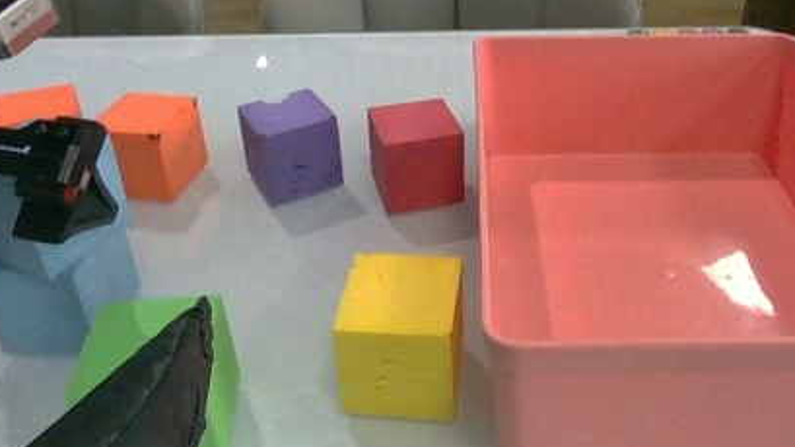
Input: In image terms, is the yellow foam cube left of the end effector?
Output: yes
Input: How far is the yellow foam cube in front of your fingers, counting only the direction they point?
Output: about 22.1 centimetres
